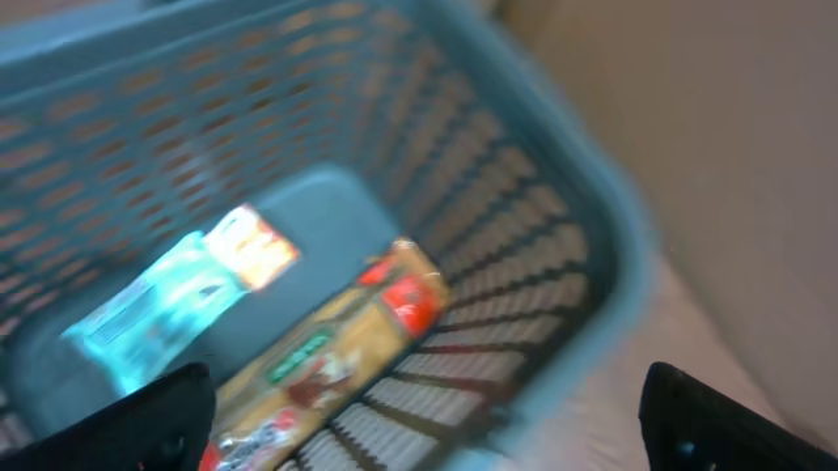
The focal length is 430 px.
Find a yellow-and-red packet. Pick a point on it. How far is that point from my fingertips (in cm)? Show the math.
Where the fingertips would meet: at (416, 386), depth ≈ 9.5 cm
Yellow-and-red packet: at (339, 347), depth ≈ 39.7 cm
Forward = object depth - fingertip depth = 39.7 - 9.5 = 30.2 cm
Right of the fingertips ≈ -7.5 cm
Down from the fingertips ≈ 7.0 cm
Distance = √(forward² + right² + down²) = √(30.2² + (-7.5)² + 7.0²) = 31.9 cm
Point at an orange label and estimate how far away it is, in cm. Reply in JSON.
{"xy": [254, 247], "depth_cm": 41.0}
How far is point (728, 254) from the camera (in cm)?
56.9
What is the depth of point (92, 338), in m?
0.354
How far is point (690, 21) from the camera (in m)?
0.492
